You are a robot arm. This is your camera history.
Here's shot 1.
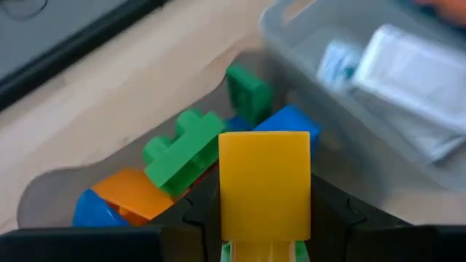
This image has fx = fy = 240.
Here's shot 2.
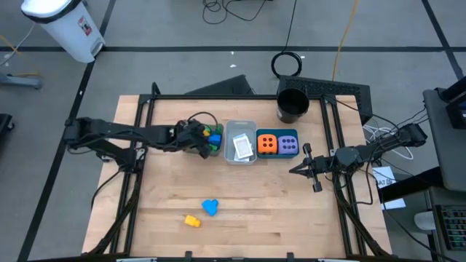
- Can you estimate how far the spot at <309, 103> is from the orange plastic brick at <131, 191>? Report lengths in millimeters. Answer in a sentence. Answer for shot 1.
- I'd say 154 mm.
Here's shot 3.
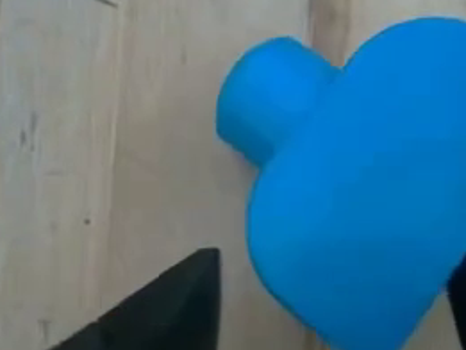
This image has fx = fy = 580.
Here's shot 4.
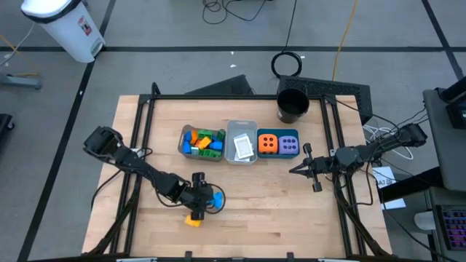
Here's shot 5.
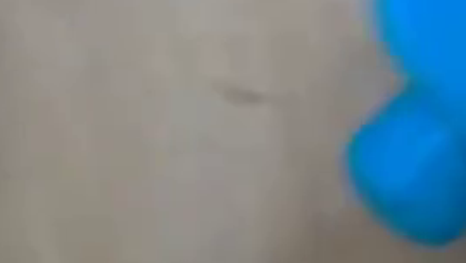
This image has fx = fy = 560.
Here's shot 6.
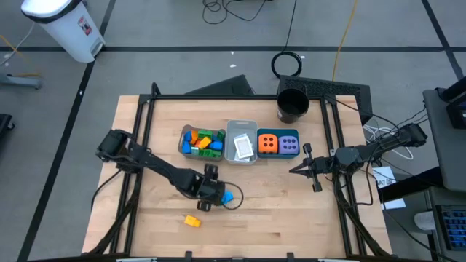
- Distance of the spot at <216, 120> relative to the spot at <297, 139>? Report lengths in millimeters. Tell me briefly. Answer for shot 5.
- About 22 mm.
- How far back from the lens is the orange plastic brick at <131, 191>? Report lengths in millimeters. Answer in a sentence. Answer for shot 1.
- It's about 180 mm away.
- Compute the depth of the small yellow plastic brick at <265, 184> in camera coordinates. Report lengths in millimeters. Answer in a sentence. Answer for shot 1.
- The small yellow plastic brick at <265, 184> sits about 84 mm away.
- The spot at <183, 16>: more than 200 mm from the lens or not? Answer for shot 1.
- Yes.
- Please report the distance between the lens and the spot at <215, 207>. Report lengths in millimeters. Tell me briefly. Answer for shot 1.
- About 75 mm.
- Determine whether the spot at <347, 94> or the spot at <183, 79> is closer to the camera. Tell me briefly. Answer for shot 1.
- The spot at <347, 94>, I think.
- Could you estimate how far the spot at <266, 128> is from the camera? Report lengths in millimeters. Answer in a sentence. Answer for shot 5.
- It's 139 mm away.
